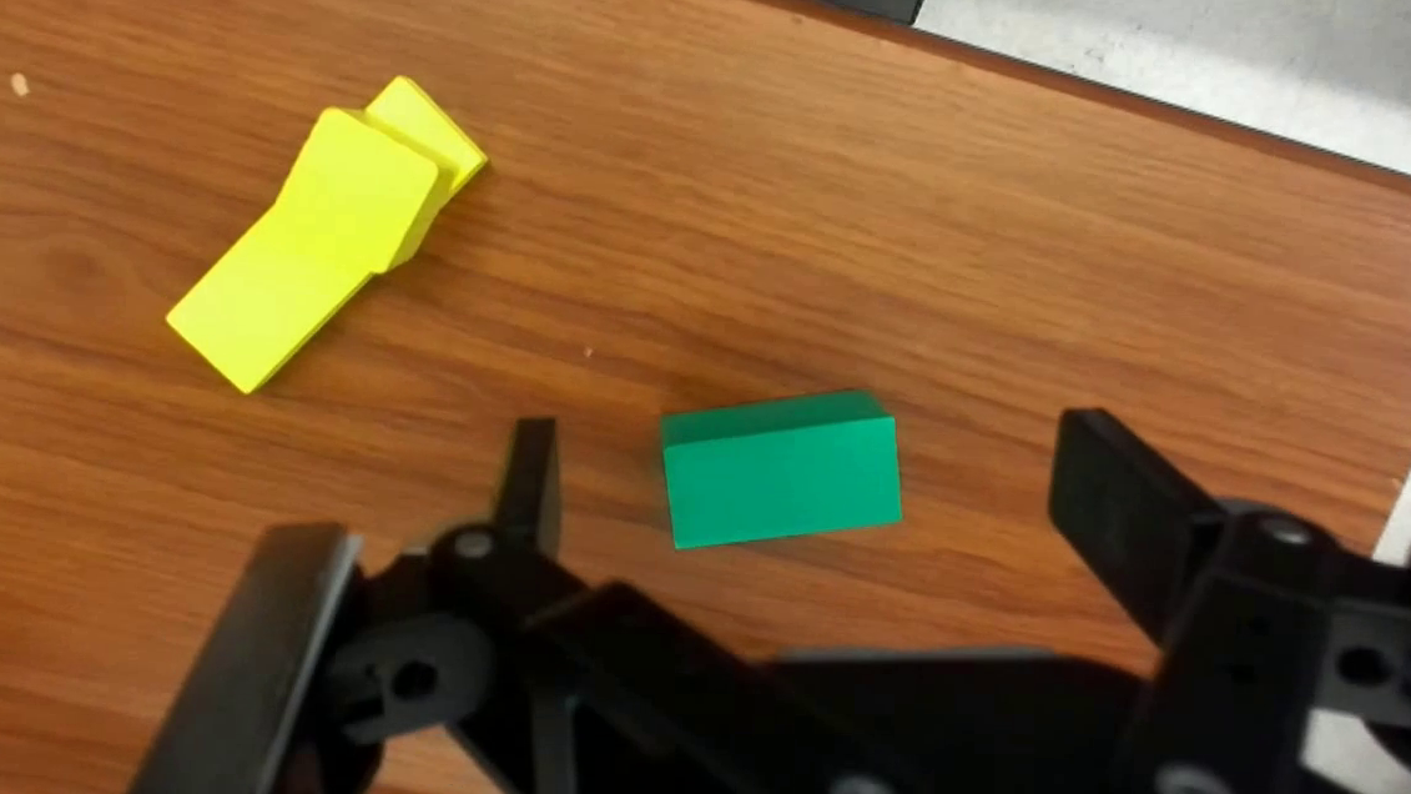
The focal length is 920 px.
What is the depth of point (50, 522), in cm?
26.3
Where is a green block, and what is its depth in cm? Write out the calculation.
Pixel: (780, 465)
Endpoints: (667, 483), (896, 453)
Size in pixels = √((896 − 667)² + (483 − 453)²) = 231 px
Physical size ≈ 5.6 cm
Distance from the camera = focal length × physical size / size in pixels = 920 × 5.6 / 231 = 22.3 cm
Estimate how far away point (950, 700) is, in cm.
8.9
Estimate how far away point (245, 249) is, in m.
0.235
